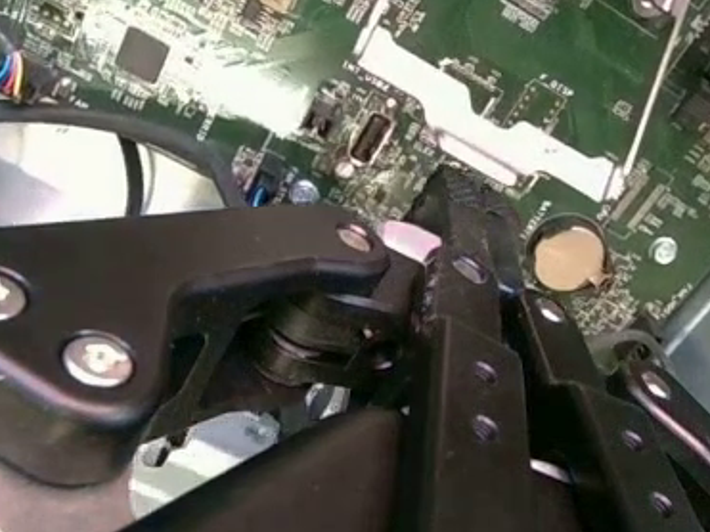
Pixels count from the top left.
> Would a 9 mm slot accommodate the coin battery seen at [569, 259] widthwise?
No.
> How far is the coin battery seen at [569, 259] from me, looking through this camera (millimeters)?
In camera coordinates, the coin battery seen at [569, 259] has a depth of 208 mm.
